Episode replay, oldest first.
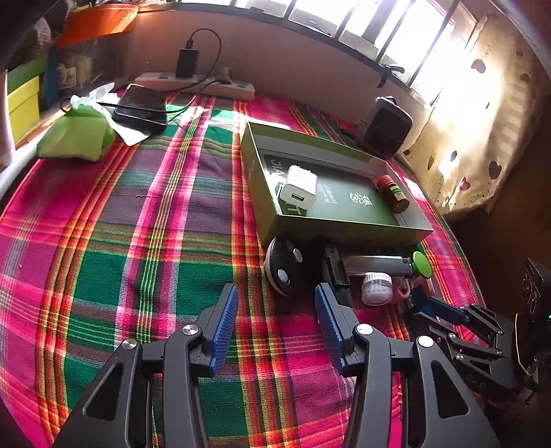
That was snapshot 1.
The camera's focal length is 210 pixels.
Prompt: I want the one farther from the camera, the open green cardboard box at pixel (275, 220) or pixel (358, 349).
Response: the open green cardboard box at pixel (275, 220)

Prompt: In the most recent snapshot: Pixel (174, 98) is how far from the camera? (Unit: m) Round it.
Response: 0.30 m

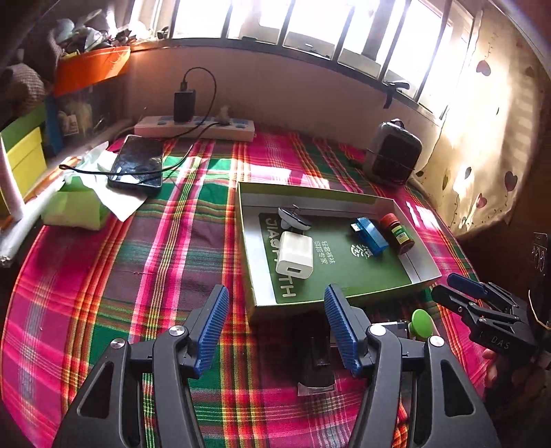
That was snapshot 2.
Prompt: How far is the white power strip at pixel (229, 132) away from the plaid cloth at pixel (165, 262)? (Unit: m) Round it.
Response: 0.30 m

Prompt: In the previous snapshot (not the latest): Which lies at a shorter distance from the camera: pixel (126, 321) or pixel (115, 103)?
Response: pixel (126, 321)

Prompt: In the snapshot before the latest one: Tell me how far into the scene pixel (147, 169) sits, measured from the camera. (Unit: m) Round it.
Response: 0.18 m

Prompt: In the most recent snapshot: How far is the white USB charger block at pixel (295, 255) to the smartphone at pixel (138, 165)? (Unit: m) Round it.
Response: 0.24 m

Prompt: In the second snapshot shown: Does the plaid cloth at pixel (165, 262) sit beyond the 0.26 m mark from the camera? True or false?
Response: false

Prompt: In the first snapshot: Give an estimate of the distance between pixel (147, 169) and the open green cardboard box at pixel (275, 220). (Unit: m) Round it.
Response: 0.14 m

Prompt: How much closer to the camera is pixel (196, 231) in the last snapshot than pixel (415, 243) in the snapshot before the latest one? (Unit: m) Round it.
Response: 0.04 m

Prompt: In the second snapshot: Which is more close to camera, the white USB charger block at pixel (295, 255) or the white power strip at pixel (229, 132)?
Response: the white USB charger block

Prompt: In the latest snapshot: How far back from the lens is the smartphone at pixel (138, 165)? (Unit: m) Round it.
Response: 0.24 m

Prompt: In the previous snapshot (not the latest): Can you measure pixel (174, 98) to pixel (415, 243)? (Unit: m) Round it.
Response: 0.47 m

